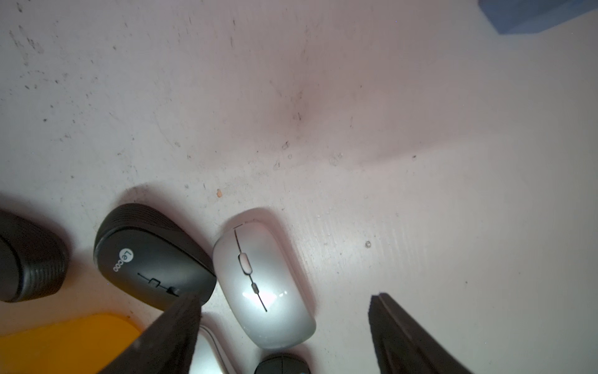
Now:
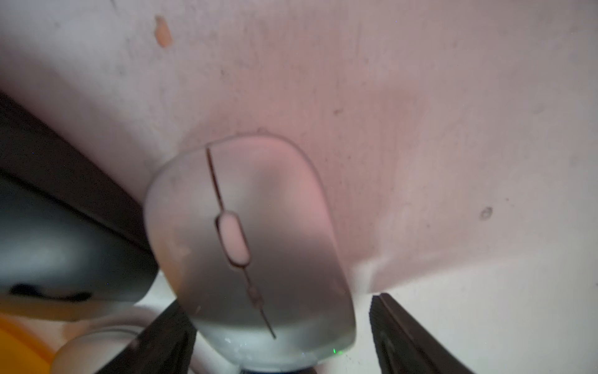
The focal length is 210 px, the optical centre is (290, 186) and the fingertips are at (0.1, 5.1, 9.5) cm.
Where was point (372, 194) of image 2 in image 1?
[307, 241]
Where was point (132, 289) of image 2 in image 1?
[205, 293]
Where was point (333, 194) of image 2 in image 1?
[288, 242]
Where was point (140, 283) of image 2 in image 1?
[208, 289]
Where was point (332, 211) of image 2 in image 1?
[286, 251]
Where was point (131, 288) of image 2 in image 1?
[205, 292]
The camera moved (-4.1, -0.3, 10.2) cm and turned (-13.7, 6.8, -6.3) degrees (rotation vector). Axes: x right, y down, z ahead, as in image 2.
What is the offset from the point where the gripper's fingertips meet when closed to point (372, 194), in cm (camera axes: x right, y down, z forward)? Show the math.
Same point in image 1: (307, 241)
Lens distortion: small
With the camera's turn undone = (307, 241) rotated by (13.7, -6.8, 6.3) degrees = (279, 190)
Disparity in x = 279 - 372 = -93 px
Pixels from centre = 279 - 290 = -11 px
Depth = (focal length * move right - pixels from centre * move ahead) / disparity = (210 * (-4.1) - (-11) * 10.2) / (-93) = (-861 - (-112.2)) / (-93) = -748.8 / (-93) = 8.1 cm
Right of the camera = (x - centre x) * depth / focal length = (372 - 290) * 8.1 / 210 = 3.2 cm
Down from the camera = (y - centre y) * depth / focal length = (194 - 186) * 8.1 / 210 = 0.3 cm
From the fingertips = (right, down, depth) - fingertips = (3.2, 0.3, 8.1) - (0.1, 5.1, 9.5) = (3.1, -4.8, -1.4) cm
Would the fingertips close on that exact spot? no
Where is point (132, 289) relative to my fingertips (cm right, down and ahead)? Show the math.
Same point in image 1: (205, 293)
Lens distortion: small, but non-square pixels can throw off triangulation
Estimated depth: about 7.6 cm
Right of the camera: about -5.7 cm
Down from the camera: about 3.5 cm
From the fingertips = (right, down, depth) - fingertips = (-5.7, 3.5, 7.6) - (0.1, 5.1, 9.5) = (-5.8, -1.6, -1.9) cm
Would the fingertips close on that exact spot? no
